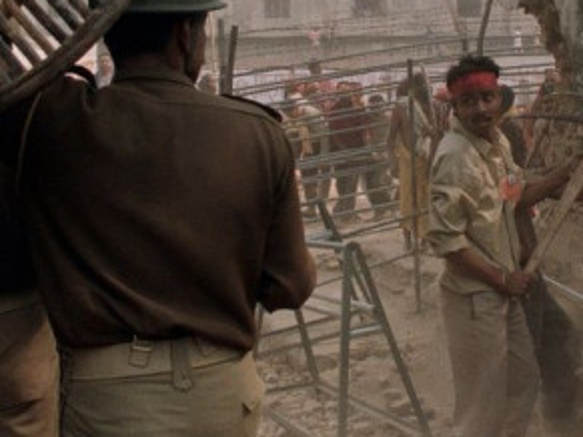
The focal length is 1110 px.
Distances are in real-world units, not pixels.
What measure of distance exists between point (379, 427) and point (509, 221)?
6.00 ft

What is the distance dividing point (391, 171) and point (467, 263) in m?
5.25

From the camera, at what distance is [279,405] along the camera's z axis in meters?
6.83

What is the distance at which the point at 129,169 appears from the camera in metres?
2.31

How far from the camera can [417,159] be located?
25.0 feet

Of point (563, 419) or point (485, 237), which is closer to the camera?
point (485, 237)

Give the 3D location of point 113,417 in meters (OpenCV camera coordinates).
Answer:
(-0.37, 0.41, 2.39)

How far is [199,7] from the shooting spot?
243 centimetres

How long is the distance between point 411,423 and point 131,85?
390 cm

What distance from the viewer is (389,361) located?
7.49 meters

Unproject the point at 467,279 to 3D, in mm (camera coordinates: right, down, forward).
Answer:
(756, 263, 4744)

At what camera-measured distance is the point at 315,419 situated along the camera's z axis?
653cm

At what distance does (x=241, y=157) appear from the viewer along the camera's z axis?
94.9 inches

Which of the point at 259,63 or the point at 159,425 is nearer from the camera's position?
the point at 159,425

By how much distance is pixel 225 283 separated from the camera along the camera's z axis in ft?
7.95

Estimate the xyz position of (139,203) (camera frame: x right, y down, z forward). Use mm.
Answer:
(-307, -31, 2323)

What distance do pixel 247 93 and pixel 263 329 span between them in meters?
3.85

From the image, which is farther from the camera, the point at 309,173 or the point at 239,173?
the point at 309,173

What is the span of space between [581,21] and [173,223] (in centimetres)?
418

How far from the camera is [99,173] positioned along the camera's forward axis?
7.58ft

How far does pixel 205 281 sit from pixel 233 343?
157mm

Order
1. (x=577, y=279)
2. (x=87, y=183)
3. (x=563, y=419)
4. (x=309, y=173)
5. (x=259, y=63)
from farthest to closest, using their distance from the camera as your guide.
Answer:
(x=259, y=63) > (x=309, y=173) > (x=577, y=279) > (x=563, y=419) > (x=87, y=183)

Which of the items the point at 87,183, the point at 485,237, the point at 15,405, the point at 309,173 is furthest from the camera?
the point at 309,173
